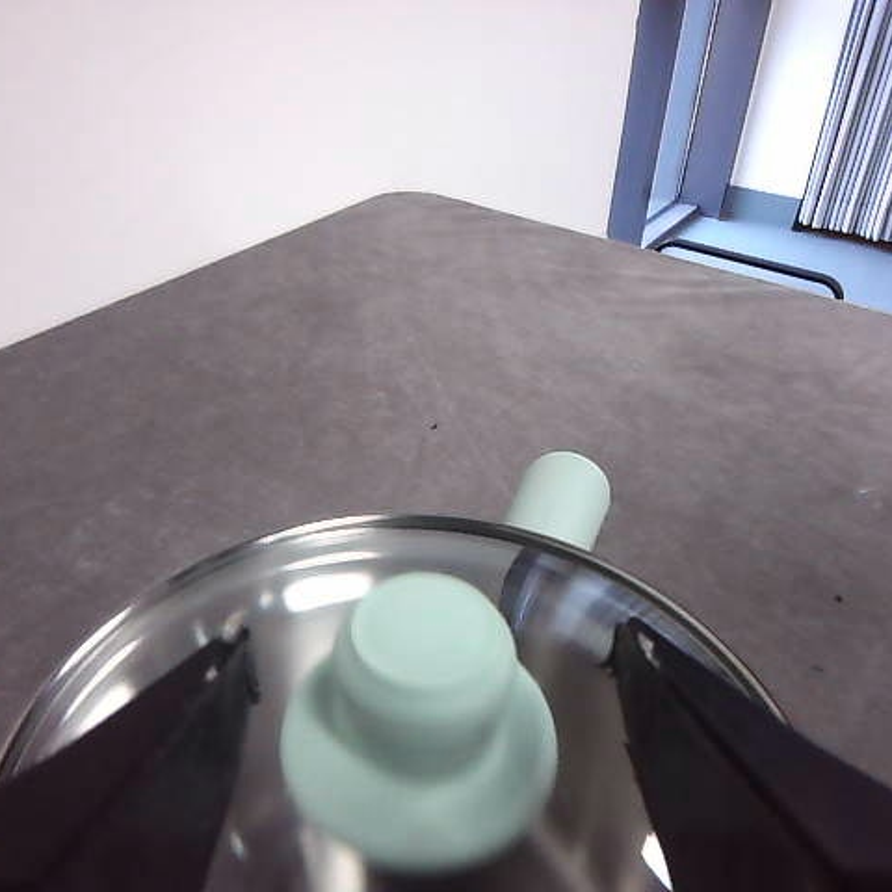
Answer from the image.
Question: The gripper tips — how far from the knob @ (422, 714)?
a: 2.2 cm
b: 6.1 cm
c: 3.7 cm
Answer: a

